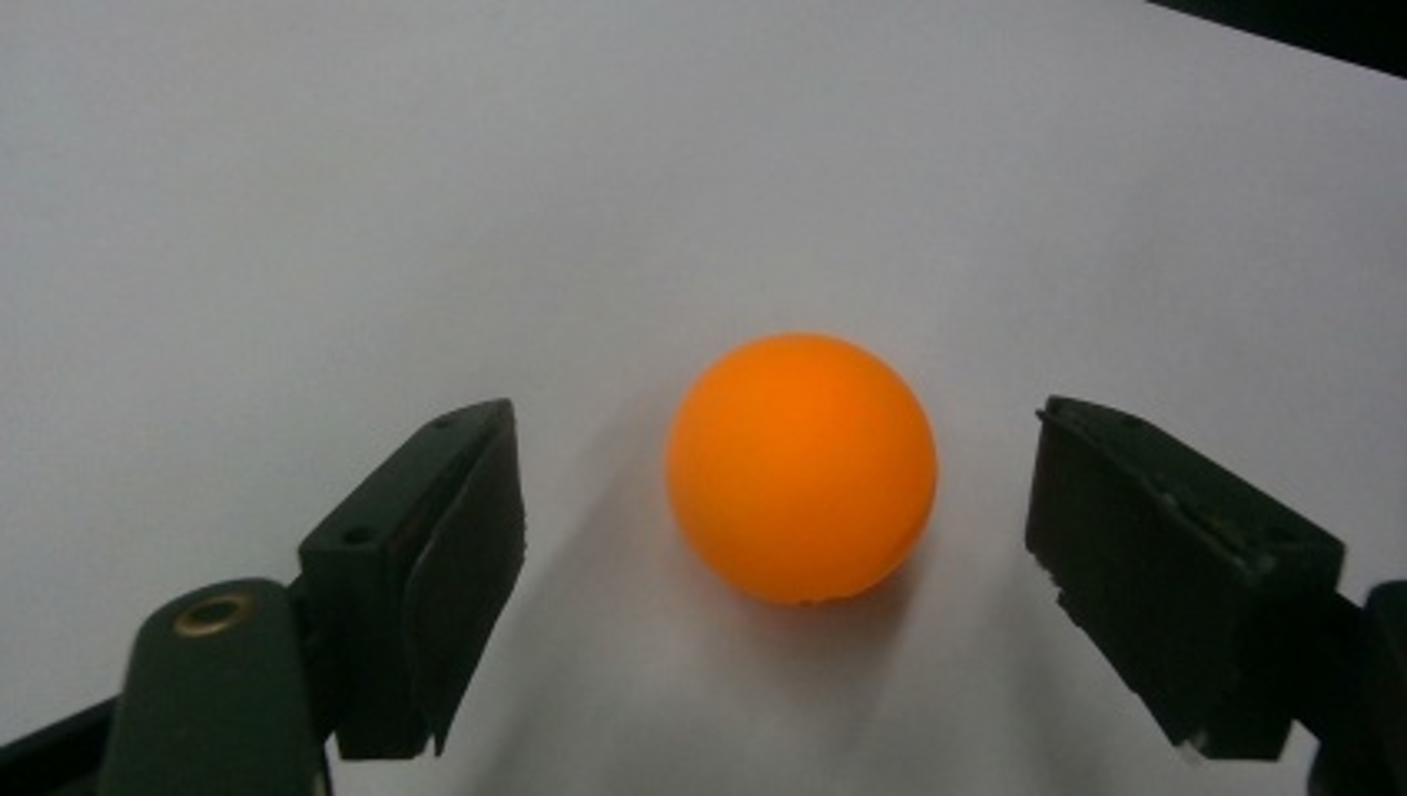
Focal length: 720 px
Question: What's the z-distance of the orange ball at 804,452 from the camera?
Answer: around 3.6 in

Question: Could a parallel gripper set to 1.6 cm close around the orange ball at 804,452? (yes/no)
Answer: no

